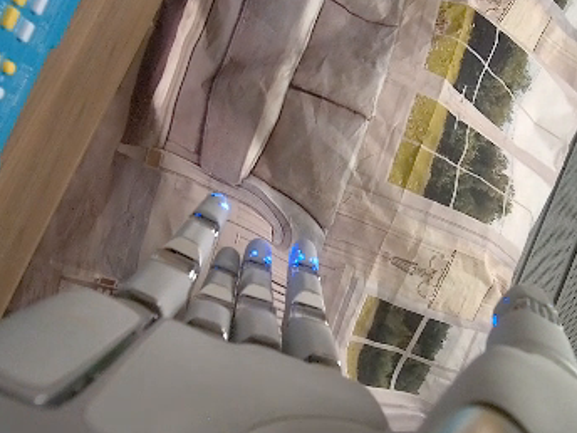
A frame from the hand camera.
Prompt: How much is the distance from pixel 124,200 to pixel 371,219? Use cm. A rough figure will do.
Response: About 40 cm

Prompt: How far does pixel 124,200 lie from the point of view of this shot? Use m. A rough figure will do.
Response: About 0.55 m

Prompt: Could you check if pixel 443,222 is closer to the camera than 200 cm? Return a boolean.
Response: True

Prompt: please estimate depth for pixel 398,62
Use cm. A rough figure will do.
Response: About 67 cm

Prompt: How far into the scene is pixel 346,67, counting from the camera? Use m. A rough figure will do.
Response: About 0.66 m

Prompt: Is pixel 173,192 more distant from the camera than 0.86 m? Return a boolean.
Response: False

